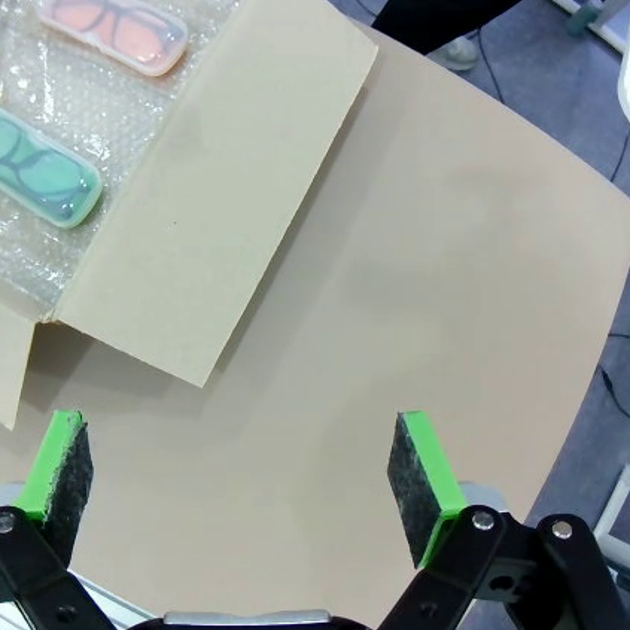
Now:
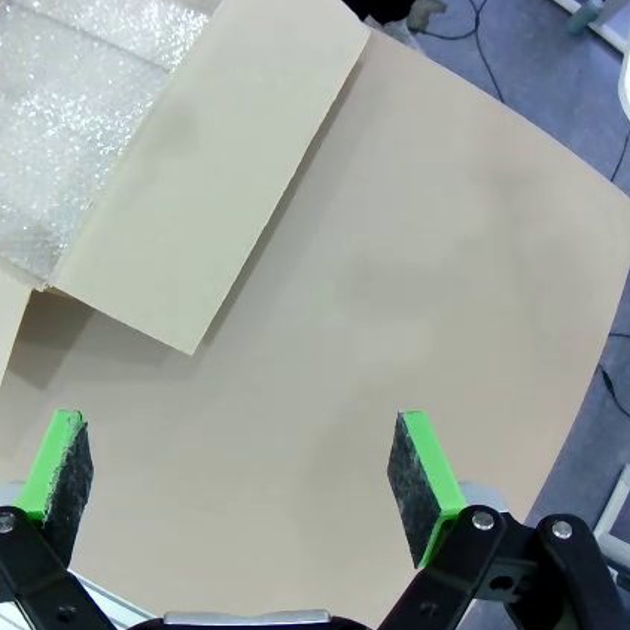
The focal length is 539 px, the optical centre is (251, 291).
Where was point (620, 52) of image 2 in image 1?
[619, 52]
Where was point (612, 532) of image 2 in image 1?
[612, 532]
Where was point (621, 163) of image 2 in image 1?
[621, 163]
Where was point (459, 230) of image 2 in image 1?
[459, 232]
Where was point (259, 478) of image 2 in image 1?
[260, 481]
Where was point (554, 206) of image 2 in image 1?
[554, 208]
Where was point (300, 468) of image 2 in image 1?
[300, 471]
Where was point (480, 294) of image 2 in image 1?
[480, 296]
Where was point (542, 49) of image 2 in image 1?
[542, 50]
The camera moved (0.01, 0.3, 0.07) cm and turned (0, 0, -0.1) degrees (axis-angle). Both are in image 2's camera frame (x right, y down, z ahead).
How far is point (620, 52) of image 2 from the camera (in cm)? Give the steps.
In image 1: (619, 52)
Lens distortion: too large to triangulate
Depth ≈ 148.9 cm
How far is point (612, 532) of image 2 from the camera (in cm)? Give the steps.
In image 1: (612, 532)
Lens distortion: too large to triangulate
Depth ≈ 132.5 cm
